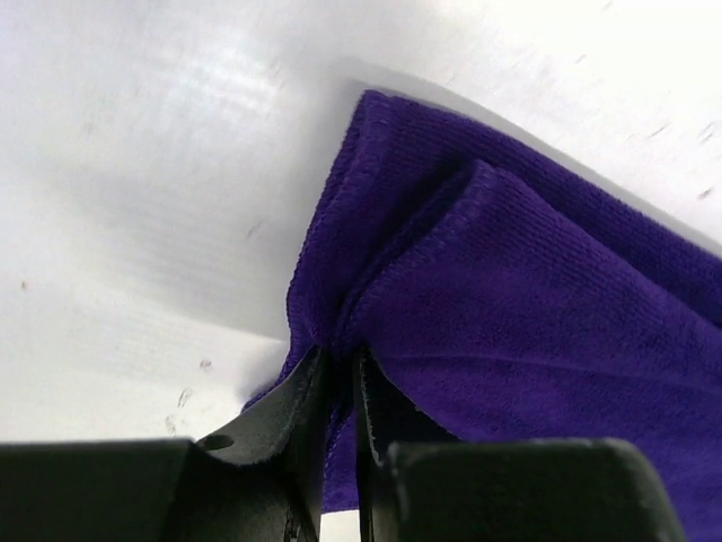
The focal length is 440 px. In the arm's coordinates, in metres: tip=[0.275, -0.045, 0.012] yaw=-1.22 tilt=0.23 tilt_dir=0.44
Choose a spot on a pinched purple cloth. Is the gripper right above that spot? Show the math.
Pinched purple cloth: at (525, 305)
Where the gripper would land: (344, 347)
Offset right in the picture ≈ 0.057 m
Offset up in the picture ≈ 0.017 m
Picture right, in the arm's axes = (cos(yaw), sin(yaw)) = (cos(-1.22), sin(-1.22)) = (0.344, -0.939)
Picture up, in the arm's axes = (-sin(yaw), cos(yaw)) = (0.939, 0.344)
Move = offset right · picture right + offset up · picture up = 0.057 · (0.344, -0.939) + 0.017 · (0.939, 0.344) = (0.036, -0.048) m
Target = tip + move = (0.275, -0.045) + (0.036, -0.048) = (0.311, -0.093) m
Distance to move = √(0.036² + (-0.048)²) = 0.060 m
Lined up (within 0.02 m)? 0.060 ≥ 0.02, so no
